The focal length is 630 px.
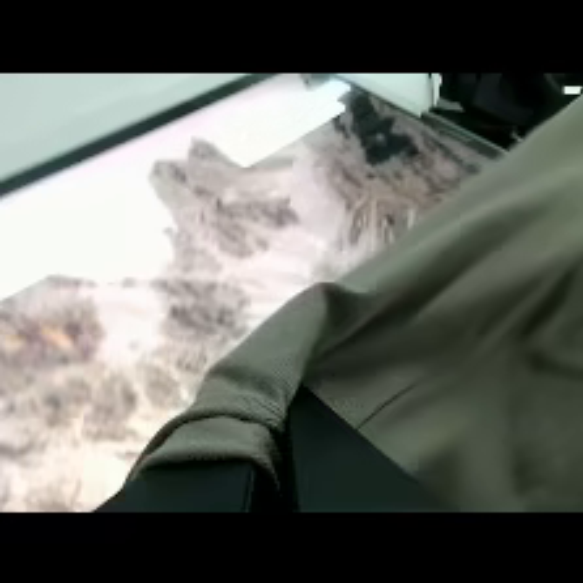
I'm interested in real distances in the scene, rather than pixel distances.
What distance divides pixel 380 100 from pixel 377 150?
0.536ft

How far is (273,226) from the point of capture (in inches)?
38.65

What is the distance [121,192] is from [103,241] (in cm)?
11.3

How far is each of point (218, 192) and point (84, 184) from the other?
211 millimetres

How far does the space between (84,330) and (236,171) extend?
0.399 metres

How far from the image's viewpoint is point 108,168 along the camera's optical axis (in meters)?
1.022

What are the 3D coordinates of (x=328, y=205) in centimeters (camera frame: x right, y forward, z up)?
(5.9, 102.9, 14.1)

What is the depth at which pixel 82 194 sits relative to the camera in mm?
973

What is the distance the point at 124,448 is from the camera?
70.8cm

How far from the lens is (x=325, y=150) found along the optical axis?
3.695ft

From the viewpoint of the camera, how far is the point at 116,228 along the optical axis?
93.7cm

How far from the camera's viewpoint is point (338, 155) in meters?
1.120

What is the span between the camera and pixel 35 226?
3.000 feet

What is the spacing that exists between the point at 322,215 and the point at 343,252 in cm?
8.4

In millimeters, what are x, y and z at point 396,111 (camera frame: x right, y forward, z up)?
(203, 1234, 352)

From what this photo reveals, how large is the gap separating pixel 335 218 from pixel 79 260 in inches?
15.73

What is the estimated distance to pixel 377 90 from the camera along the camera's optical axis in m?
1.276

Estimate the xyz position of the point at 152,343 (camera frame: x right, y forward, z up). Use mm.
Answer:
(-179, 808, -68)
